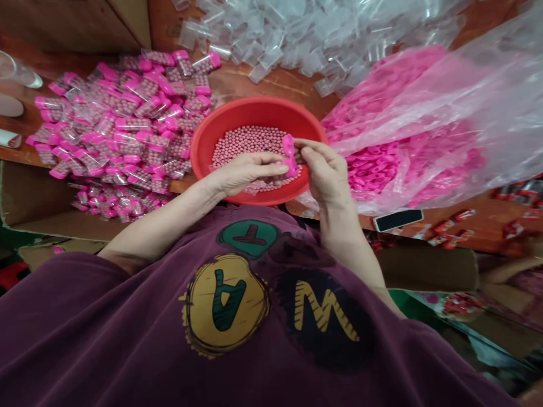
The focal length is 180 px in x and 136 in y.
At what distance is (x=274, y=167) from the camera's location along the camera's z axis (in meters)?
0.267

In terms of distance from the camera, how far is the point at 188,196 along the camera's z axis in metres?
0.249

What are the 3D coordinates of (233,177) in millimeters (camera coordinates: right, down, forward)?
(-56, -49, 249)

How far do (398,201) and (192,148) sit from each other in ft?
1.907

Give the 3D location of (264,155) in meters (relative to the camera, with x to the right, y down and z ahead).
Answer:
(-0.013, -0.099, 0.280)

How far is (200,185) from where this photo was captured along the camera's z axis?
0.822 ft

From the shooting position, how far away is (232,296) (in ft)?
0.523

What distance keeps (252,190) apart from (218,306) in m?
0.417

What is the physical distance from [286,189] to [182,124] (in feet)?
1.146

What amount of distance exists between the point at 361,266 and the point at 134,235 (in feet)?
1.132

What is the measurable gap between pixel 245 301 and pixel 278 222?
6.16 inches

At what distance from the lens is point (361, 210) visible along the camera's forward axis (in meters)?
0.631

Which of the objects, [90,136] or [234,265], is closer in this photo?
[234,265]

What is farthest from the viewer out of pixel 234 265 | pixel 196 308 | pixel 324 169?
pixel 324 169

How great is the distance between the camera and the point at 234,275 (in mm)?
169

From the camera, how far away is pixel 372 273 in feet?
1.026

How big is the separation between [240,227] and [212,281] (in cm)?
10.3

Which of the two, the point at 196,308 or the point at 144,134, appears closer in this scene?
the point at 196,308

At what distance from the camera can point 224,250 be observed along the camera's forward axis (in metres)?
0.182

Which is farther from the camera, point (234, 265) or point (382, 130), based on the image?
point (382, 130)

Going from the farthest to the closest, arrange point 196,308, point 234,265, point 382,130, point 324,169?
point 382,130, point 324,169, point 234,265, point 196,308

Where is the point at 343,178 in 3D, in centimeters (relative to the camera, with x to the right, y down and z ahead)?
(9.8, -4.7, 27.7)

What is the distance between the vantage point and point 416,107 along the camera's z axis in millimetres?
425
